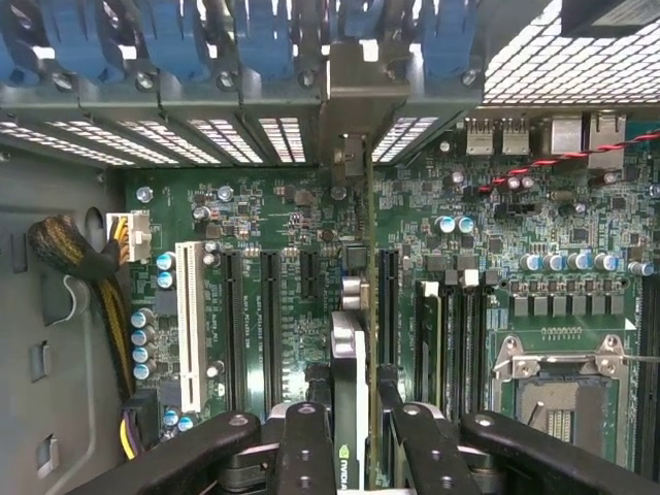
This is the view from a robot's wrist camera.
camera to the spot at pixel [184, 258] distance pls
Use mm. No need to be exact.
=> 200
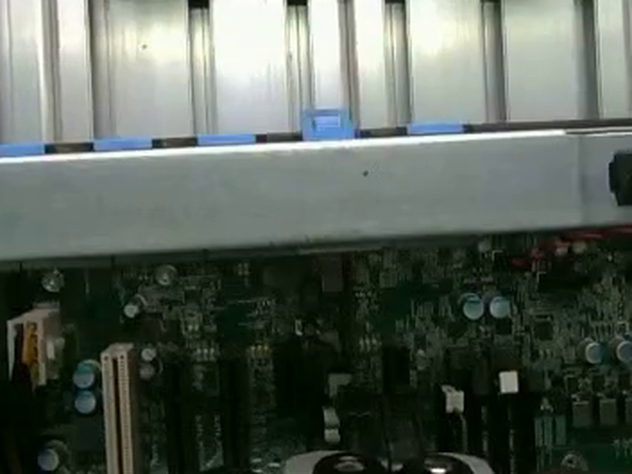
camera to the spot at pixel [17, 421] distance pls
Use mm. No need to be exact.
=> 215
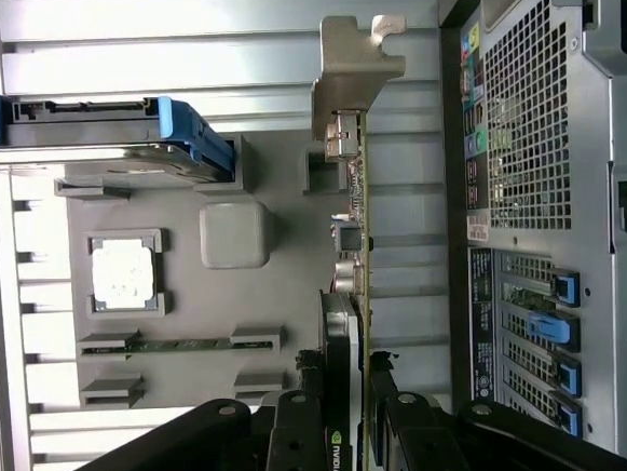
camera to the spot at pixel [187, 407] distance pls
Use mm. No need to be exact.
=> 331
